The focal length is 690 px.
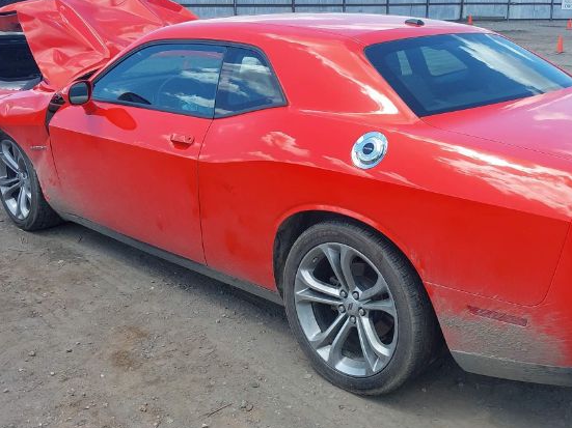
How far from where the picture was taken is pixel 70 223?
18.1 ft

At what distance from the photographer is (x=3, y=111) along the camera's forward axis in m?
5.10

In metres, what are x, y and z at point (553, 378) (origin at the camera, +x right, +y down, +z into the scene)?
(0.97, 0.60, 2.46)

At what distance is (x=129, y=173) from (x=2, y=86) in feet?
15.3

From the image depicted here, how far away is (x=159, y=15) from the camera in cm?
591

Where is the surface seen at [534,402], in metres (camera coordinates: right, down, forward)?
(1.08, 0.82, 2.97)

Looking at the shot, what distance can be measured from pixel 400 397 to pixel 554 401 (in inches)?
26.5

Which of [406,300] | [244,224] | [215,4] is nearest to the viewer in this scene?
[406,300]

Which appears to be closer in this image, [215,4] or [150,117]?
[150,117]

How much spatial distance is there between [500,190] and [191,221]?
180 cm

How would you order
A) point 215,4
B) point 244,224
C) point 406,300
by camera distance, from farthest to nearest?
point 215,4
point 244,224
point 406,300

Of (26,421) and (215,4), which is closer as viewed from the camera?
(26,421)

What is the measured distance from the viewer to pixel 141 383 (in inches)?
130

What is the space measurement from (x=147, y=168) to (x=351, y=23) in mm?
1351

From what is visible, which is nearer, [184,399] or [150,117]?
[184,399]

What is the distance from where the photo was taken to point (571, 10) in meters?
39.8

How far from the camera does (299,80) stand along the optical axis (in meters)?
3.19

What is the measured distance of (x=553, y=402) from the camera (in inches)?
117

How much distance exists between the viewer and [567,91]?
3.42 m

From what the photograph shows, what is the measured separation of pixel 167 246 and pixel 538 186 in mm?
2254

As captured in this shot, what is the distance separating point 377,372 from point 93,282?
2.18 meters

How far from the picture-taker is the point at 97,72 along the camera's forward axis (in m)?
4.43

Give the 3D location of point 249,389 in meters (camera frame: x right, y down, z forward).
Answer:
(-0.16, 0.80, 3.20)
